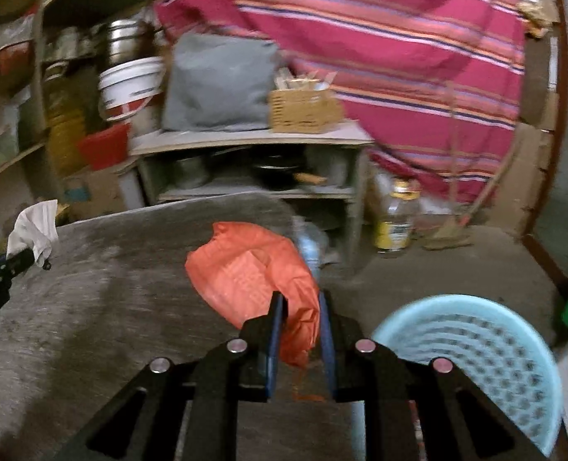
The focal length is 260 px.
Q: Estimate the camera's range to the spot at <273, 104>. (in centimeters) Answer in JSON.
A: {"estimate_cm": 68.7}
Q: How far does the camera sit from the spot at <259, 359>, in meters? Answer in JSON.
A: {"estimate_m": 0.075}
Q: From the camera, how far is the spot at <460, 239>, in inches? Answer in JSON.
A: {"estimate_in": 43.1}
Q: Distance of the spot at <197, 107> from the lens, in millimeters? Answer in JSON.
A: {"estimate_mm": 785}
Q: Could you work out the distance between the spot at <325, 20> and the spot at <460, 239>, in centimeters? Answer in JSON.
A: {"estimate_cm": 122.2}
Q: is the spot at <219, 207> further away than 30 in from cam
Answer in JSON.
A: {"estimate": false}
